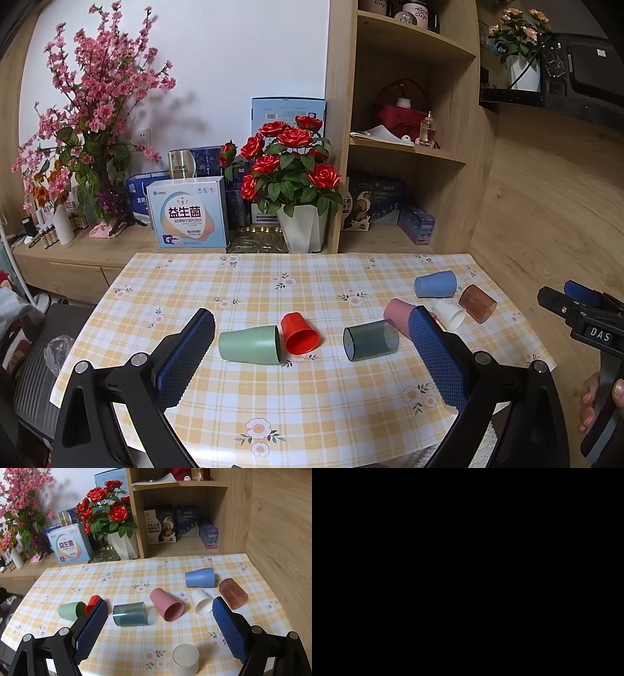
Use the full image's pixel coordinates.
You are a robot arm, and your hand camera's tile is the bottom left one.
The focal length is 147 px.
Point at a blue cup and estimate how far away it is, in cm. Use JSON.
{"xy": [199, 577], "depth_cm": 50.0}
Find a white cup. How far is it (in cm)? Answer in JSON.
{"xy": [202, 602], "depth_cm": 43.5}
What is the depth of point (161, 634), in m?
0.388
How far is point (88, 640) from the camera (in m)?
0.080
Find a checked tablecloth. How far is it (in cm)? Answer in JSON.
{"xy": [123, 652], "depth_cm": 34.6}
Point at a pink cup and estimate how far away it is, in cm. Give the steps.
Location: (167, 605)
Edges: (157, 611), (175, 596)
Size in pixels = √((175 − 157)² + (611 − 596)²) = 23 px
Real size ≈ 6.7 cm
Depth = focal length × real size ÷ size in pixels = 147 × 6.7 ÷ 23 = 42.8 cm
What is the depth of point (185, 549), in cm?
83.7
